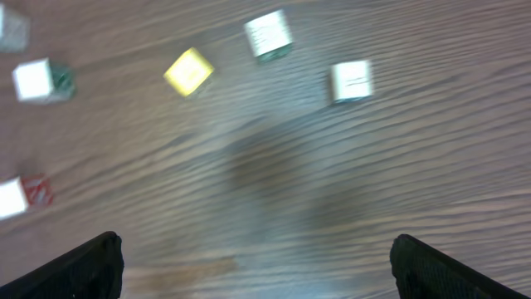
Find the true width of the cream cube at pixel x=351, y=73. (in millimeters) Return JSON.
Answer:
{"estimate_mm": 33}
What is the depth value of the yellow cube at pixel x=191, y=70 (millimeters)? Return JSON.
Answer:
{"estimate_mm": 236}
what is distance of the green-faced cube at pixel x=43, y=78 to the camera
(in millimeters) Return JSON.
Answer:
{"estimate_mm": 245}
